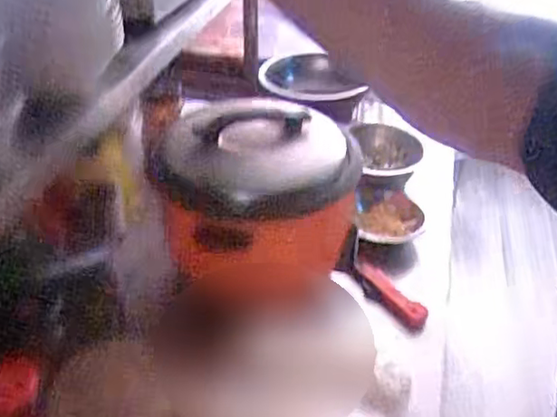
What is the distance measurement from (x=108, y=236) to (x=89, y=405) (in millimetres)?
362

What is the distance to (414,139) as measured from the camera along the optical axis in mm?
1174

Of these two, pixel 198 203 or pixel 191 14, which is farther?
pixel 191 14

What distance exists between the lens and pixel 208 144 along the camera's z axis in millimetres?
831

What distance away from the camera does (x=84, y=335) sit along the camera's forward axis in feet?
2.483

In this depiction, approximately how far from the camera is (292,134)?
87.2 centimetres

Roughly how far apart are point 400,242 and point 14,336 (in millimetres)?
610

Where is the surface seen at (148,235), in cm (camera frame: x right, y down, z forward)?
(-22.7, 4.7, 107.3)

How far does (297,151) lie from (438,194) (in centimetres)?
33.8

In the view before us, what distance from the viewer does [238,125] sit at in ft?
2.736

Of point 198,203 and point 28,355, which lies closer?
point 28,355

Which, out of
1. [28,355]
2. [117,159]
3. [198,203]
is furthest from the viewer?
[117,159]

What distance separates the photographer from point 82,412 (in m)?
0.685

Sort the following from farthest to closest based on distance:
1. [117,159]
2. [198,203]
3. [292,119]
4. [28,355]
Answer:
[117,159] → [292,119] → [198,203] → [28,355]

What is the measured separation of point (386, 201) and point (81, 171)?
1.702ft

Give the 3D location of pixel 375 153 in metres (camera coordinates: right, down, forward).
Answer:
(0.179, -0.103, 1.151)

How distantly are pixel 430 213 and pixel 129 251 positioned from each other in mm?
524

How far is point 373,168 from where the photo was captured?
1119mm

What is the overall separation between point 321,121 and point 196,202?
23.2cm

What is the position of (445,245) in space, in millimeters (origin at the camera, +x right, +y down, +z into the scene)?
(281, 62, 1058)

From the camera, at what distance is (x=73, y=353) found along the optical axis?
0.743 metres

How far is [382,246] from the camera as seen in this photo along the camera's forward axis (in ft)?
3.328
